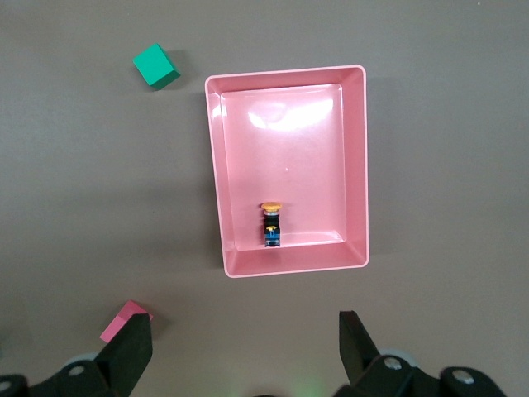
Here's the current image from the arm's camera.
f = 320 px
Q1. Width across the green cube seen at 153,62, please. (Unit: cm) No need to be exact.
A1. 5

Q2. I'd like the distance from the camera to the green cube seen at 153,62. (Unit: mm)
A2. 509

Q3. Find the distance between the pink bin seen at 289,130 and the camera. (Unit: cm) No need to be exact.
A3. 58

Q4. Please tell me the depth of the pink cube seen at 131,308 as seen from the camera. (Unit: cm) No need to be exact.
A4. 63

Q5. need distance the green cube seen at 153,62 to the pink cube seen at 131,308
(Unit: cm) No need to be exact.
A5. 46

